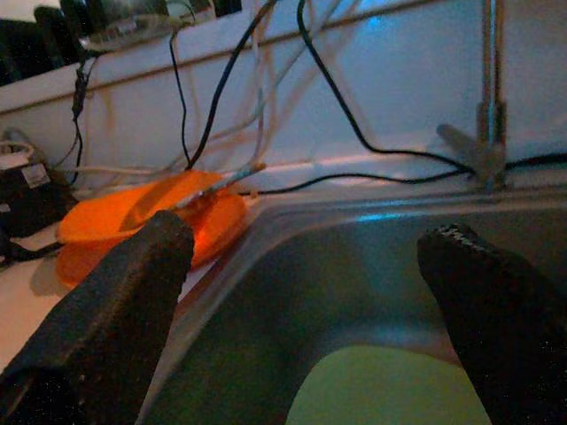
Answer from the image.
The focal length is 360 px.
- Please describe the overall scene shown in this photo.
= The photo shows a dimly lit metal sink with a green, rounded object inside it, framed by two dark gripper fingers. To the left of the sink, a bright orange object rests on a pale counter near a dark item. Several cables run along and hang down the pale wall behind.
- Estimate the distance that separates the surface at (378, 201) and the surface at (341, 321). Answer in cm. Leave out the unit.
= 14.5
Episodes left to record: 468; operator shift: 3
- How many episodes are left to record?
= 468 episodes
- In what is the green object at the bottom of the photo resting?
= In the metal sink.
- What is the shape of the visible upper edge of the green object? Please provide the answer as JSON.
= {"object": "green object", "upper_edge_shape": "curved"}
